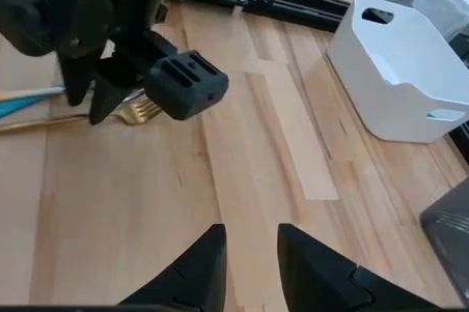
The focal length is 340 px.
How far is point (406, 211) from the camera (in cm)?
37.0
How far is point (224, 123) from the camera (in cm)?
34.7
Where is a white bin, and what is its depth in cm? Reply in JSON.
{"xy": [417, 93], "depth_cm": 36.2}
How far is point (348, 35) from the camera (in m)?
0.450
